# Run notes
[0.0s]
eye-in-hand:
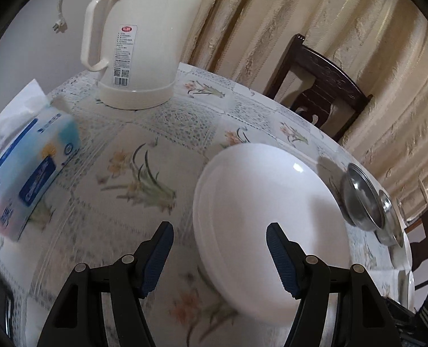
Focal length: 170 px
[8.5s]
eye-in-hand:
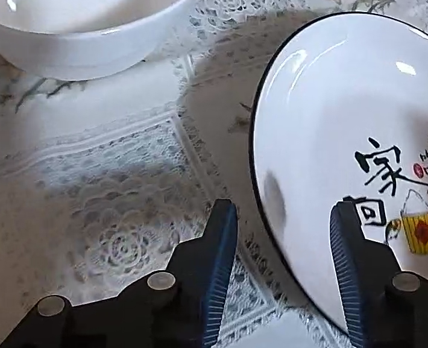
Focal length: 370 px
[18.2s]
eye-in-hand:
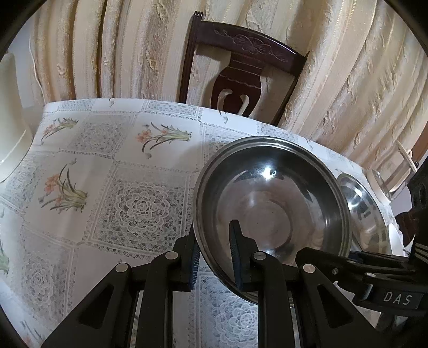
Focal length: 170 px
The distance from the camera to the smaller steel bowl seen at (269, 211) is 165 millimeters.
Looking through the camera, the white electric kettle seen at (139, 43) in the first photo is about 140 millimeters away.
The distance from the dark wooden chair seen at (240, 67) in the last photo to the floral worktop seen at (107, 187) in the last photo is 499 millimeters.
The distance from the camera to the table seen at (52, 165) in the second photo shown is 145 millimeters.
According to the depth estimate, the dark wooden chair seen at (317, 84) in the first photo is 514 millimeters from the camera.
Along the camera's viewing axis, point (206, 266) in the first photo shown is 106 millimeters out.
